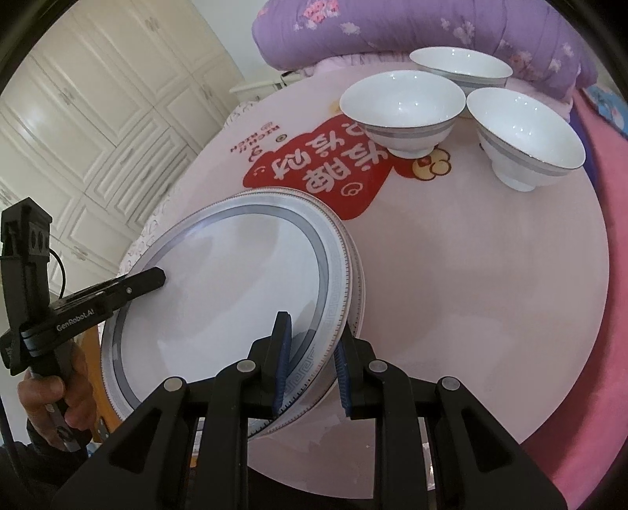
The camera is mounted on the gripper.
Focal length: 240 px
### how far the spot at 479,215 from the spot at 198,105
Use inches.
78.6 in

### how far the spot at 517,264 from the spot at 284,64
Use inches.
32.8 in

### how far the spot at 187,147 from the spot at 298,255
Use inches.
74.1 in

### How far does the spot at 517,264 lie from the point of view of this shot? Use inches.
5.1 in

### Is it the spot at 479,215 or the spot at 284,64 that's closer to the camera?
the spot at 479,215

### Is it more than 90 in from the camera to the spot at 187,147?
no

